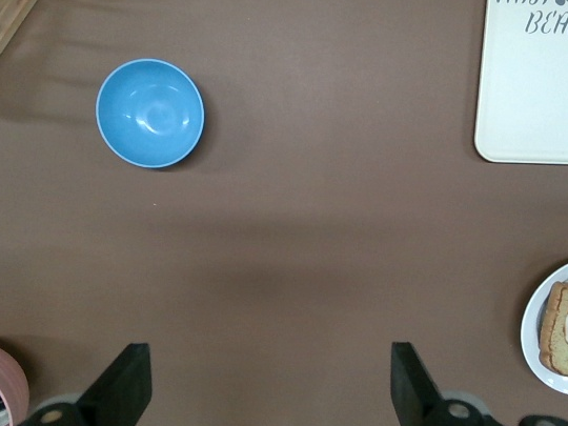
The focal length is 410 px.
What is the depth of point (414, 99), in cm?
56.6
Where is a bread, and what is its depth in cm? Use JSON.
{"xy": [560, 358], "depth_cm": 58.9}
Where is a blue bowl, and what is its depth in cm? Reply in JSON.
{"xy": [148, 103], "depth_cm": 54.0}
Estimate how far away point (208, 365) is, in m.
0.61
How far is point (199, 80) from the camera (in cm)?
55.3
